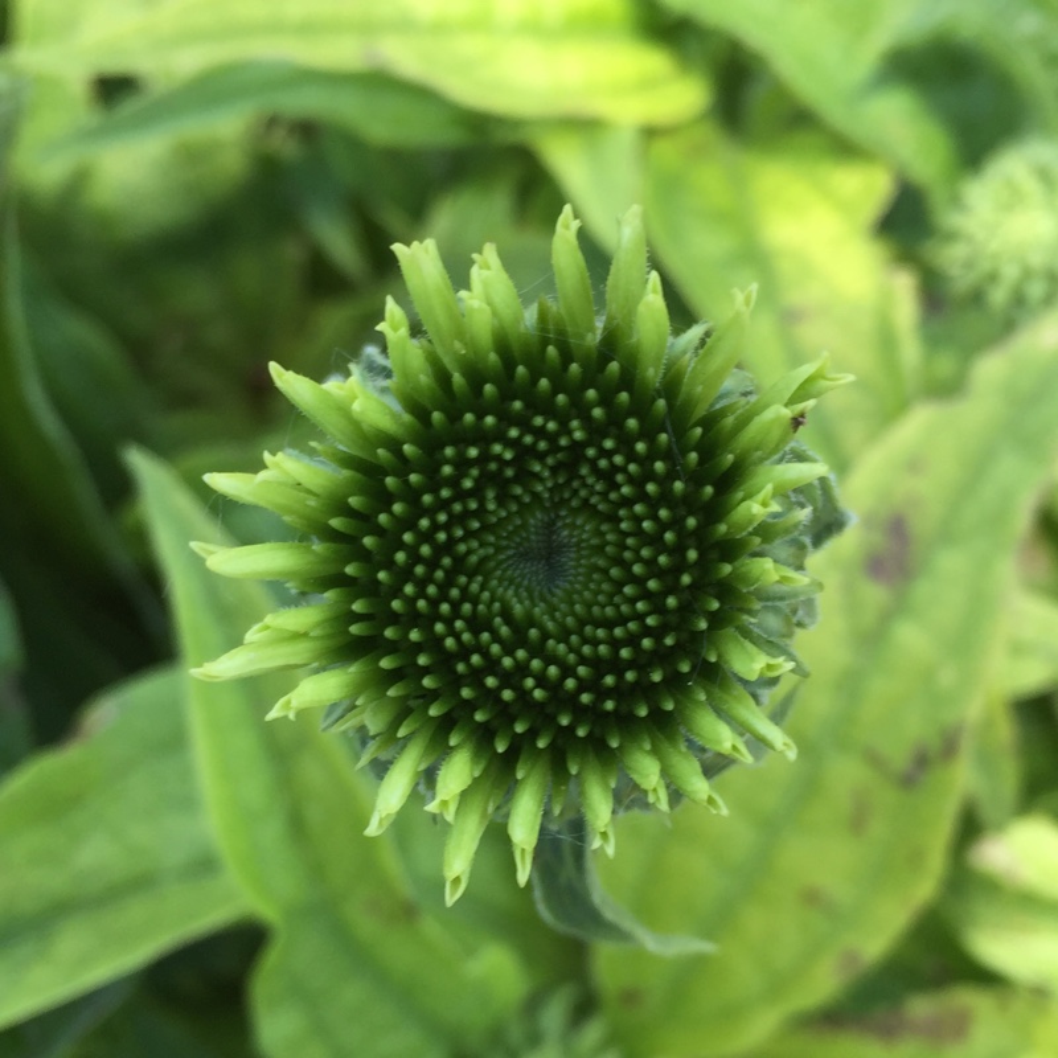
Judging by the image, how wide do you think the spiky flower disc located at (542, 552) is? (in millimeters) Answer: Approx. 44 millimeters
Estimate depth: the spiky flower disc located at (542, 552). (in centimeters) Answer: Approx. 12.5 centimeters
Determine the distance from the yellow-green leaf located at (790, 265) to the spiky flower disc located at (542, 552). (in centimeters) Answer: Approx. 6.9 centimeters
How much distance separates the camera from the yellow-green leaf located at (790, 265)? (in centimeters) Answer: Approx. 18.3 centimeters
